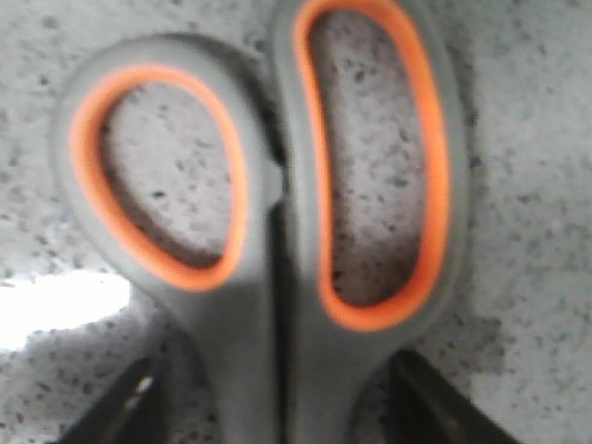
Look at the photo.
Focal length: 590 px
Please state the horizontal and vertical adjustment that aligns the gripper's axis with the scissors at (x=223, y=301). Answer: left by 10mm, then up by 20mm
